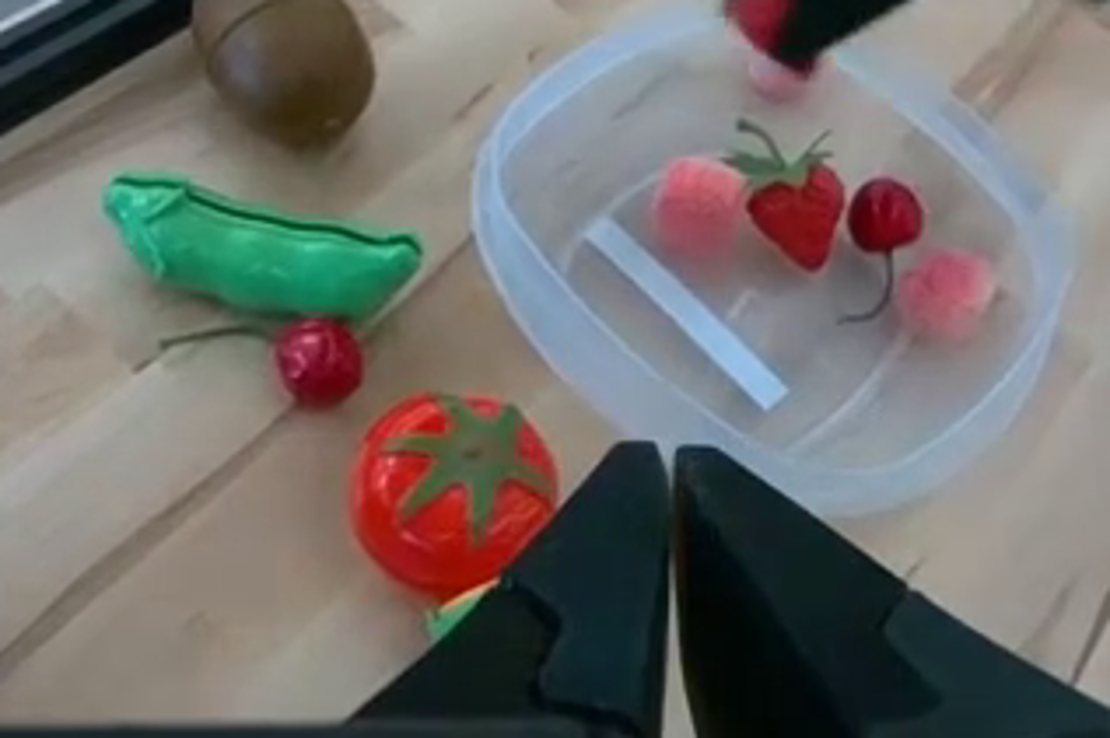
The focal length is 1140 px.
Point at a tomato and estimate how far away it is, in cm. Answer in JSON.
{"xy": [453, 494], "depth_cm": 27.4}
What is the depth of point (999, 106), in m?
0.46
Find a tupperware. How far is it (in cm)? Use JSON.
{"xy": [786, 253], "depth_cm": 37.9}
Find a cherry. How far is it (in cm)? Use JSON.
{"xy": [323, 365], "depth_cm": 31.9}
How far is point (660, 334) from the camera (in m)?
0.36
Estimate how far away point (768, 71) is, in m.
0.43
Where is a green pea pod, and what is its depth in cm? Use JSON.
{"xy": [267, 246], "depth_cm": 32.6}
